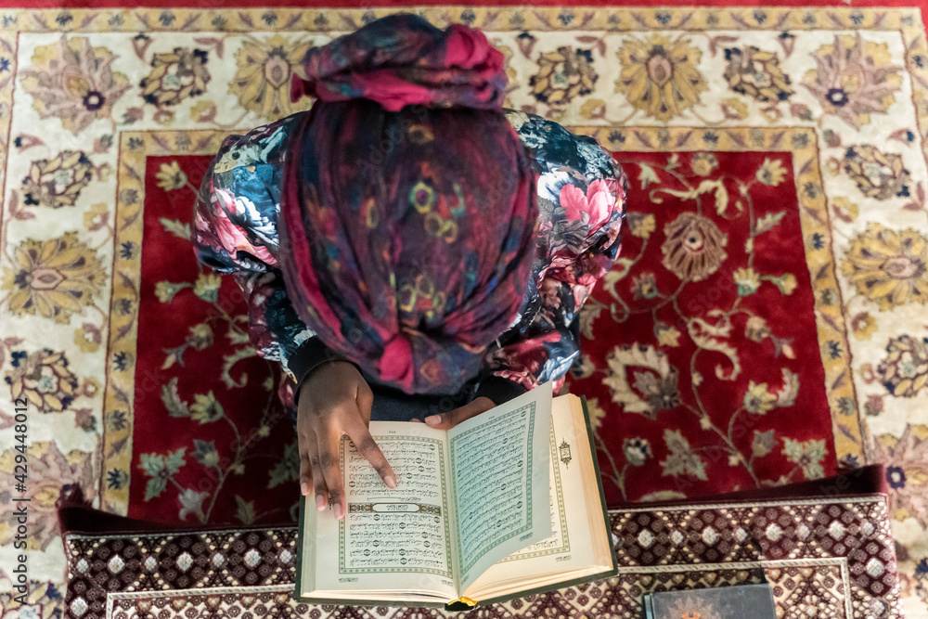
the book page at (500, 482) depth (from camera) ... 0.90m
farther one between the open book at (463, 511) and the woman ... the open book
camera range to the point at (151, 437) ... 1.22m
